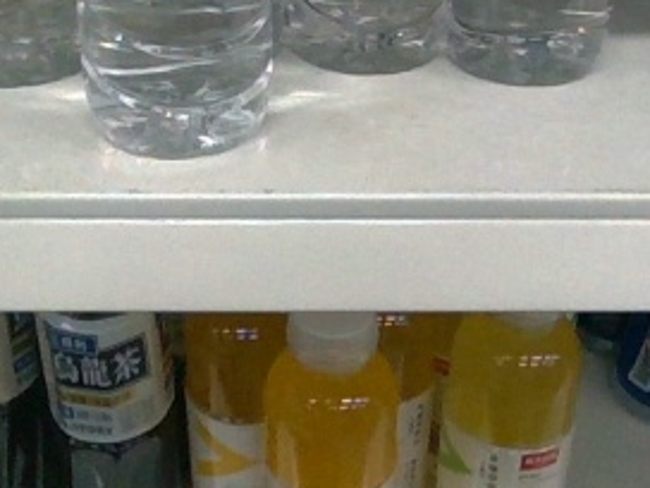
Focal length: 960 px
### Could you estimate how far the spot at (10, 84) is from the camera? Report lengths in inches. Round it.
14 inches

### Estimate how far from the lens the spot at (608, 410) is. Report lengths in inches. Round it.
25 inches

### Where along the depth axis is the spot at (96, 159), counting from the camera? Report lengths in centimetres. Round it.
31 centimetres

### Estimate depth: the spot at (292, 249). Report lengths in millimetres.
290 millimetres

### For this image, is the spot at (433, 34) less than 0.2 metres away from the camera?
no

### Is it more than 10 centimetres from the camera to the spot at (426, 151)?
yes

